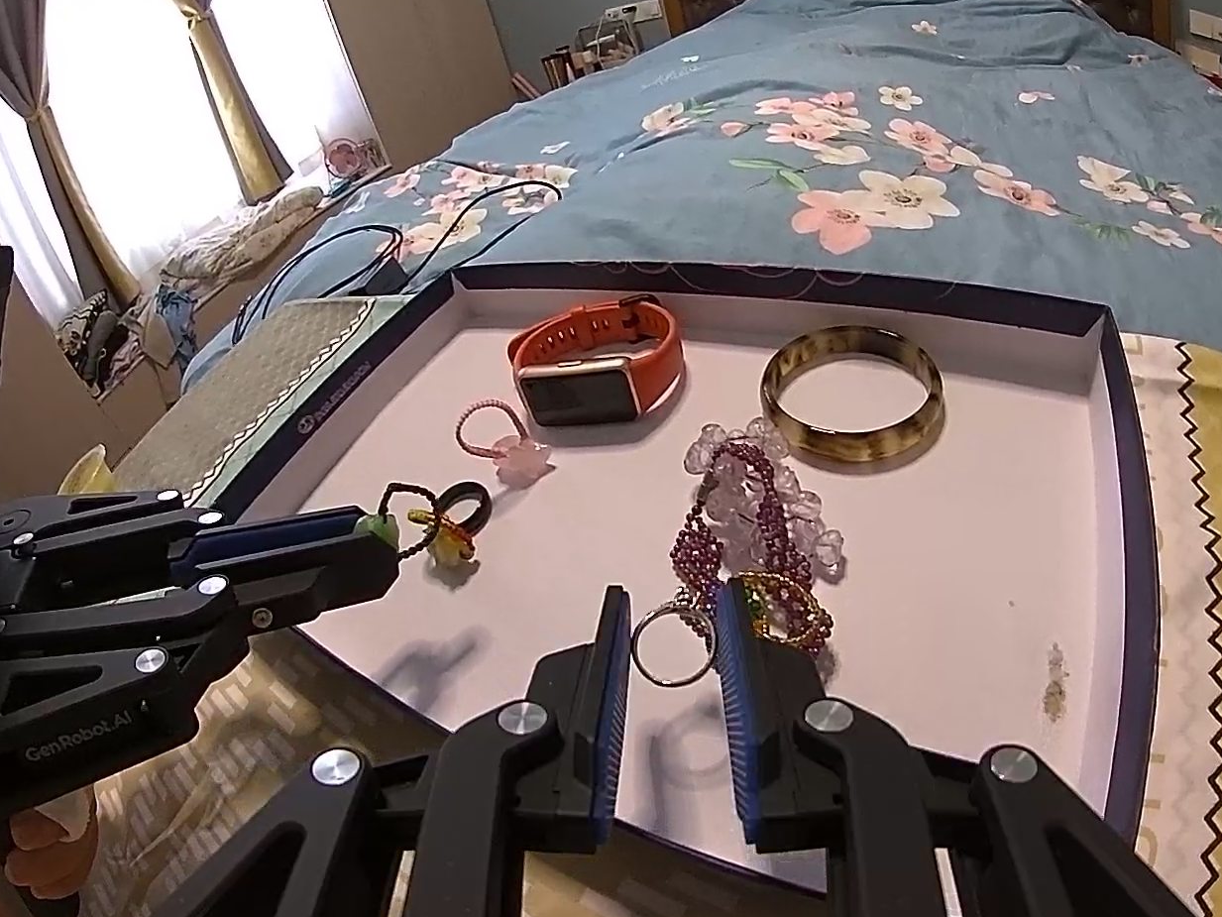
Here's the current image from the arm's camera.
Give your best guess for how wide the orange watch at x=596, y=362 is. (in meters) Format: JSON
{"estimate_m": 0.062}
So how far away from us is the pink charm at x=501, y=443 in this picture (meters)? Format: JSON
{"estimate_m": 0.210}
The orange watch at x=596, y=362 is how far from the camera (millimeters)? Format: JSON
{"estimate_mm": 206}
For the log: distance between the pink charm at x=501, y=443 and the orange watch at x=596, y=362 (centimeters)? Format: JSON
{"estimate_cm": 4.4}
